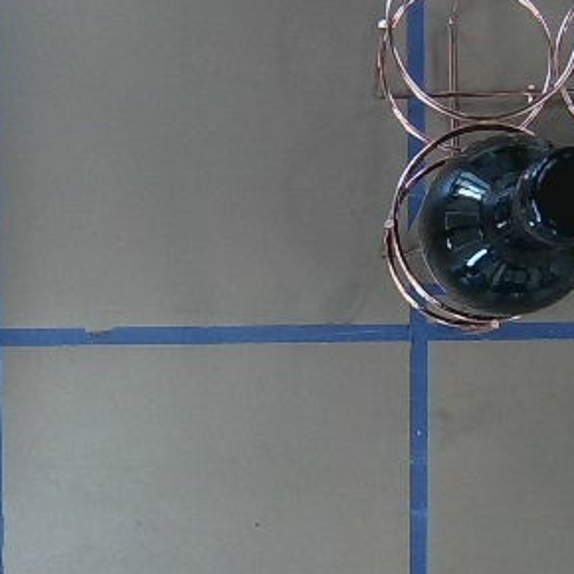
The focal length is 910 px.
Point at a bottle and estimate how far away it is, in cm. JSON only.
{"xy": [517, 210], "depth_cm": 28.1}
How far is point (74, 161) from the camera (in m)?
0.52
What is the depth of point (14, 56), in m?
0.52
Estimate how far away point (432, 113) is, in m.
0.51
